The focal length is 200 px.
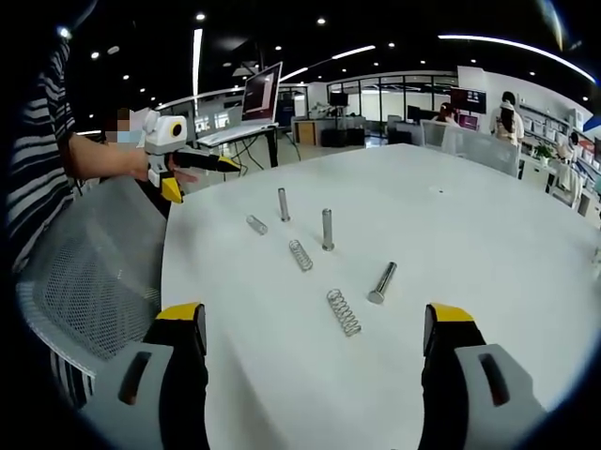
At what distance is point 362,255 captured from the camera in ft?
0.83

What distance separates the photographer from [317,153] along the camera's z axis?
434.4cm

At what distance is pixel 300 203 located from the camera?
15.95 inches

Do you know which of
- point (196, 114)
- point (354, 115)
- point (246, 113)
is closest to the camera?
point (246, 113)

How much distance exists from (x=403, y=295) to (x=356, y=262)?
0.08 metres

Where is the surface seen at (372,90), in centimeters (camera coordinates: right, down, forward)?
(190.1, -390.3, 471.1)

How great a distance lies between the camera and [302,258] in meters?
0.25

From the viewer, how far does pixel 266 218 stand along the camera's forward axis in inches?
14.27

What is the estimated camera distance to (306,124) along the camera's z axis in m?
4.93

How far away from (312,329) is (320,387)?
0.06m

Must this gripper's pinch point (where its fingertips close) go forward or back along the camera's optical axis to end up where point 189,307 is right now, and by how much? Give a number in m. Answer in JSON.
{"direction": "back", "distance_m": 0.043}

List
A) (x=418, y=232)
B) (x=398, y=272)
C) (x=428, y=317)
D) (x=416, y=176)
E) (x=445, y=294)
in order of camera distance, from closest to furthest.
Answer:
(x=428, y=317), (x=445, y=294), (x=398, y=272), (x=418, y=232), (x=416, y=176)

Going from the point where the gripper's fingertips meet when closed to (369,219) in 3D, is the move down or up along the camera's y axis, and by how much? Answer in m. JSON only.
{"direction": "up", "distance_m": 0.066}

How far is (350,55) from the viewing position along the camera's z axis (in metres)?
3.92

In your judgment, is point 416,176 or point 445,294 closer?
point 445,294

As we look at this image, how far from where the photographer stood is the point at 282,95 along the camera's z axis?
5084mm

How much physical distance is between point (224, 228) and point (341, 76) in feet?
21.36

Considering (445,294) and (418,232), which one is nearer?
(445,294)

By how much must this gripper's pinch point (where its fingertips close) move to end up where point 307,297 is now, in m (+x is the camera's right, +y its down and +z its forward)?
(-0.004, 0.018, 0.077)

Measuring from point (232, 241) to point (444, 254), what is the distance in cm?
32.4

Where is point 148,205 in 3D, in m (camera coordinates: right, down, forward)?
(-0.377, -0.040, 0.361)

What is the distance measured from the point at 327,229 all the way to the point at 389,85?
6.19 metres

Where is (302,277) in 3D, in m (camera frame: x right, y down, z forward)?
(-0.006, 0.065, 0.228)

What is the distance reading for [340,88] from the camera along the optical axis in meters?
5.08

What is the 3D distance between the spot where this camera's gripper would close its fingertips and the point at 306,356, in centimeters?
5.7

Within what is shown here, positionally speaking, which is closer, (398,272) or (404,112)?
(398,272)

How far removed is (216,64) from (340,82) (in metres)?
3.72
